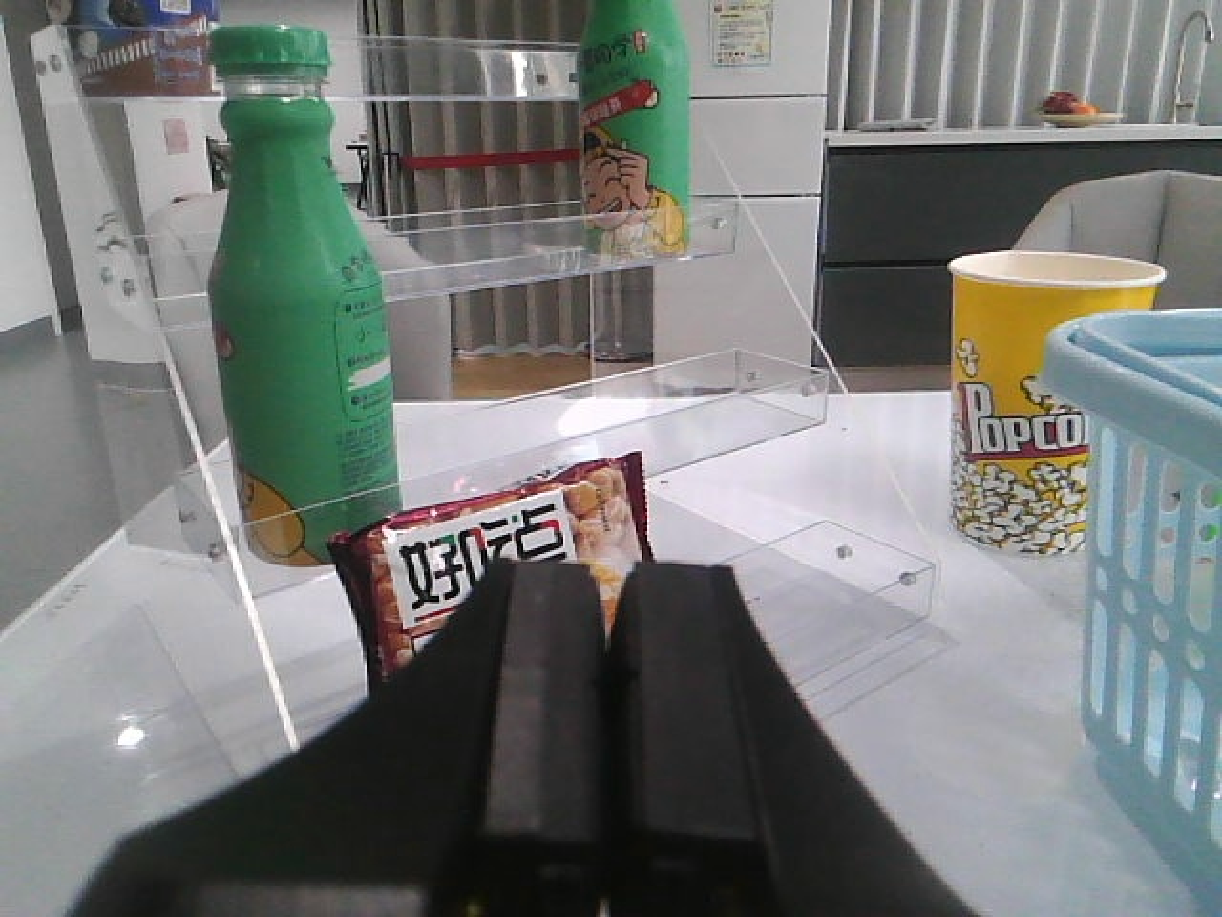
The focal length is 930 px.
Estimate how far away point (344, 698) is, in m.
0.465
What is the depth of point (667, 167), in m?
0.537
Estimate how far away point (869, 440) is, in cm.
80.5
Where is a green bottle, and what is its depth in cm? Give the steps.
Position in the image: (296, 306)
Edge pixels: (208, 303), (382, 281)
Span in pixels = √((382 - 208)² + (303 - 281)²) = 175 px
Actual span ≈ 6.5 cm
Distance = focal length · actual span / span in pixels = 930 · 6.5 / 175 = 34.5 cm
